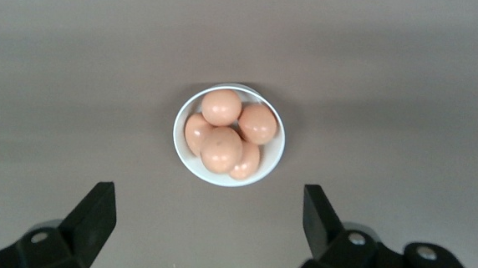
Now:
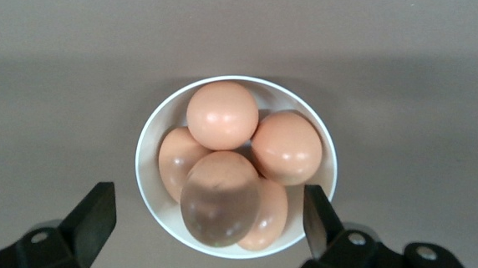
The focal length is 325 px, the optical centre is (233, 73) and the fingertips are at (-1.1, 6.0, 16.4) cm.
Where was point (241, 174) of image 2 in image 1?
[231, 138]
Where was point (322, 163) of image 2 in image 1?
[276, 131]
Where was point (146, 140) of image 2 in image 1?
[178, 121]
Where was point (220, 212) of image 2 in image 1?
[220, 160]
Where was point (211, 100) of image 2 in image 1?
[215, 99]
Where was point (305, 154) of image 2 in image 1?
[266, 128]
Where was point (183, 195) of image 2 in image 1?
[200, 151]
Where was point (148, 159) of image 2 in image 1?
[179, 132]
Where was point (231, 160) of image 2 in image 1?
[226, 132]
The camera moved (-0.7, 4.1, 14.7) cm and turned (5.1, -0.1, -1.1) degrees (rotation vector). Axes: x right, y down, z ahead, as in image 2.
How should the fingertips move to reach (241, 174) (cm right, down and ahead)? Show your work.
Same point in image 1: (231, 138)
Lens distortion: small
Corrected for the turn = (231, 138) rotated by (-5.1, 0.1, 1.1) degrees = (230, 169)
Disparity in x = 230 - 241 = -11 px
Pixels from centre = 230 - 233 = -3 px
Depth = (focal length * move right - pixels from centre * move ahead) / disparity = (325 * (-0.7) - (-3) * 14.7) / (-11) = (-227.5 - (-44.1)) / (-11) = -183.4 / (-11) = 16.7 cm
Right of the camera = (x - centre x) * depth / focal length = (241 - 233) * 16.7 / 325 = 0.4 cm
Down from the camera = (y - centre y) * depth / focal length = (174 - 73) * 16.7 / 325 = 5.2 cm
From the fingertips = (right, down, depth) - fingertips = (0.4, 5.2, 16.7) - (-1.1, 6.0, 16.4) = (1.5, -0.8, 0.3) cm
Between the fingers? yes
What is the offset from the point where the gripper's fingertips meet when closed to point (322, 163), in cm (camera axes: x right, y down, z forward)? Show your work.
Same point in image 1: (276, 131)
Lens distortion: small
Corrected for the turn = (276, 131) rotated by (-5.1, 0.1, 1.1) degrees = (276, 162)
Disparity in x = 276 - 322 = -46 px
Pixels from centre = 276 - 233 = 43 px
Depth = (focal length * move right - pixels from centre * move ahead) / disparity = (325 * (-0.7) - 43 * 14.7) / (-46) = (-227.5 - 632.1) / (-46) = -859.6 / (-46) = 18.7 cm
Right of the camera = (x - centre x) * depth / focal length = (322 - 233) * 18.7 / 325 = 5.1 cm
Down from the camera = (y - centre y) * depth / focal length = (163 - 73) * 18.7 / 325 = 5.2 cm
From the fingertips = (right, down, depth) - fingertips = (5.1, 5.2, 18.7) - (-1.1, 6.0, 16.4) = (6.2, -0.8, 2.3) cm
Between the fingers? no
